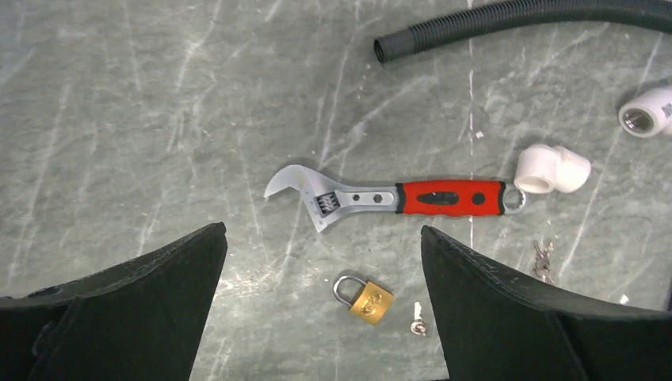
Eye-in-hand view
**wondering how long the brass padlock is
Roughly is fine.**
6 centimetres.

**Based on this photo, what's the distance between the white plastic pipe bend at 554,170 and the wrench at 433,198? Roughly is fine.**
11 centimetres.

**How much is the width of the white plastic pipe bend at 554,170? Roughly is fine.**
4 centimetres.

**longest dimension the white plastic pipe bend at 554,170
Roughly is fine.**
6 centimetres.

